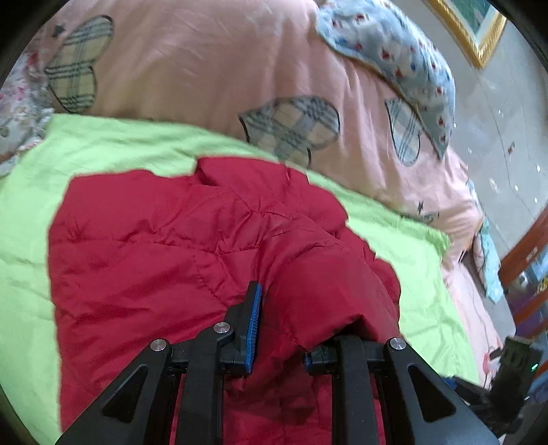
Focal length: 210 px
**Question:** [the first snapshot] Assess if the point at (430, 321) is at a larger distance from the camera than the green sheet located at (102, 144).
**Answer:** Yes.

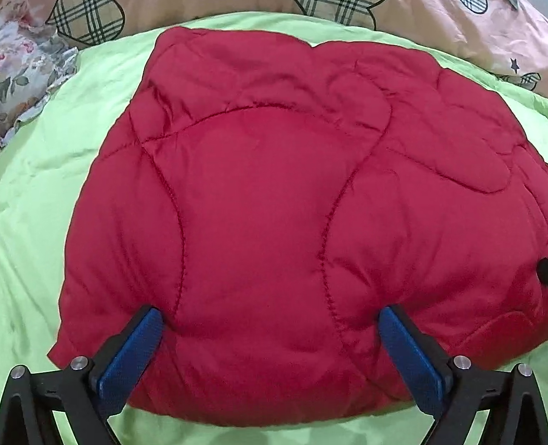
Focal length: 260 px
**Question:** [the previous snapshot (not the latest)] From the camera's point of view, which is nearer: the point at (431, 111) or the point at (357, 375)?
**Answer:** point at (357, 375)

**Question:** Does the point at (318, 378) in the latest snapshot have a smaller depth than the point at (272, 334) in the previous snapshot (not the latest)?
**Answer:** No.

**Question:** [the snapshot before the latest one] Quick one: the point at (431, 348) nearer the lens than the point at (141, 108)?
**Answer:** No.

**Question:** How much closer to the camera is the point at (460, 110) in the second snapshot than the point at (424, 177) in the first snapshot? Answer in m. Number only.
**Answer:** 0.382

